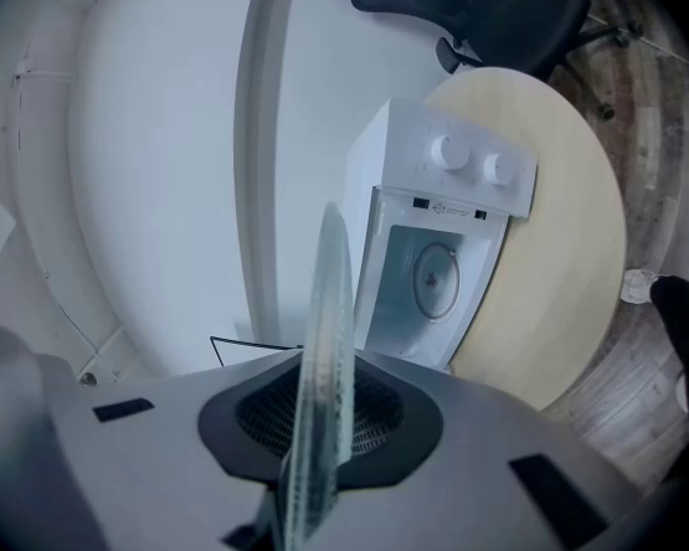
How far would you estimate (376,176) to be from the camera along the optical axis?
186 mm

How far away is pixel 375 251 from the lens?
23.9cm

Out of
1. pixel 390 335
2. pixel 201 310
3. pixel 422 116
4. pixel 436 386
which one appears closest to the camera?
pixel 436 386

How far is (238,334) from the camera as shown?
3.818 ft

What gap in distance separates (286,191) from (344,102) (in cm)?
50.4

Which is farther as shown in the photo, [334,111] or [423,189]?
[334,111]

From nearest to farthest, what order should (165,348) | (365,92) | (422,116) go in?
1. (422,116)
2. (365,92)
3. (165,348)

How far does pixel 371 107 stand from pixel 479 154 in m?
0.785

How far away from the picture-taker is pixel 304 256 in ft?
3.408

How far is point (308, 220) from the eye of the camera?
0.930 metres

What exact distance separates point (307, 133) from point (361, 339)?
872 millimetres

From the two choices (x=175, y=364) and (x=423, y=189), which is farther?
(x=175, y=364)

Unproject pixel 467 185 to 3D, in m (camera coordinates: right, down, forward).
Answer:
(0.142, -0.100, 0.181)

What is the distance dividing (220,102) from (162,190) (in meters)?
0.525

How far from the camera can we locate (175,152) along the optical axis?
55.6cm

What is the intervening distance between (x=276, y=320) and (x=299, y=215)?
79.2 centimetres

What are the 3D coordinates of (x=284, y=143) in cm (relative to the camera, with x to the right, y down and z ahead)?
(-26.8, -61.1, 71.9)

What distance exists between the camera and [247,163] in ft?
2.441

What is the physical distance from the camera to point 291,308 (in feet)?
4.056

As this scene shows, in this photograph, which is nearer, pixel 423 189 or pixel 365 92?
pixel 423 189

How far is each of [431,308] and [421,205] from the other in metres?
0.282

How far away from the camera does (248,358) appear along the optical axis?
1071 millimetres

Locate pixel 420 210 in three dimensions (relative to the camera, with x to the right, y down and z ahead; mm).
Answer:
(97, -81, 221)
